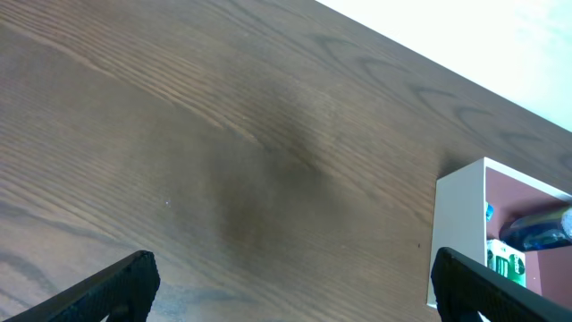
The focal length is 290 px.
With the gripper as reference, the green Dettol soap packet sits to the right.
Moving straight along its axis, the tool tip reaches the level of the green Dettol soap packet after 9.0 inches.
